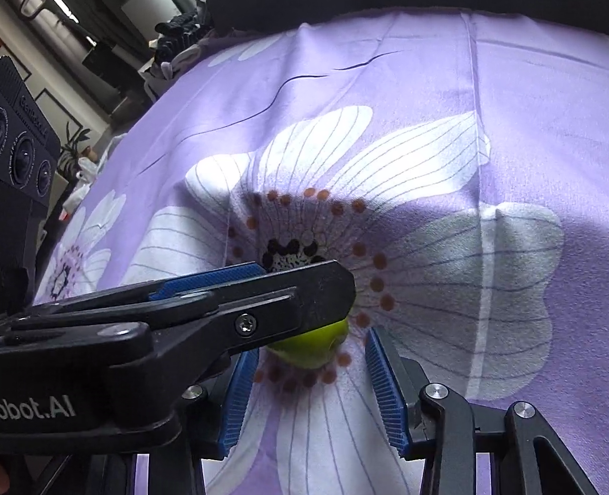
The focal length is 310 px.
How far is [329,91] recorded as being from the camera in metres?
0.218

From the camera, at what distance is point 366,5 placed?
32.9cm

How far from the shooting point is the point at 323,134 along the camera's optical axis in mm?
173

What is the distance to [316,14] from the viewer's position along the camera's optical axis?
0.373 metres

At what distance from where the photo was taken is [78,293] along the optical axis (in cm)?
24.0

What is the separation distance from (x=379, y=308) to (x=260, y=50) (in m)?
0.399

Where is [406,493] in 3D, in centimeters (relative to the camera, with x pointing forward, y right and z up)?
(8.4, 3.8, -9.3)

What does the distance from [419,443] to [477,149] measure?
118mm

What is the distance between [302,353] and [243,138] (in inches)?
7.33

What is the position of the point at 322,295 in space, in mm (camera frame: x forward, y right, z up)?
(87, 5, -14)

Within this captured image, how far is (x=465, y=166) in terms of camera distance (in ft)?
0.374

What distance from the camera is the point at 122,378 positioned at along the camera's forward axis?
0.117 ft

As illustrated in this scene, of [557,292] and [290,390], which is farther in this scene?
[290,390]

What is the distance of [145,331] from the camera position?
0.135ft

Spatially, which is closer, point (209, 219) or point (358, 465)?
point (358, 465)

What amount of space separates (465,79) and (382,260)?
148 mm

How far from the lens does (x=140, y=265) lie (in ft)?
0.562

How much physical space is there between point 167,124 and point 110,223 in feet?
0.494

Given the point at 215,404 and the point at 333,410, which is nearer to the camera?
the point at 215,404

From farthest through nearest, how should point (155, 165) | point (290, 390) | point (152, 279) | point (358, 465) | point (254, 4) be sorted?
point (254, 4) → point (155, 165) → point (152, 279) → point (290, 390) → point (358, 465)

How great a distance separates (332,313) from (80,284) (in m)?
0.281

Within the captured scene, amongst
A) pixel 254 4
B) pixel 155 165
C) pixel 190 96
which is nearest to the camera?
pixel 155 165

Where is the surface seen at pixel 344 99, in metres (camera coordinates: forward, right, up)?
(0.206, 0.029, 0.109)
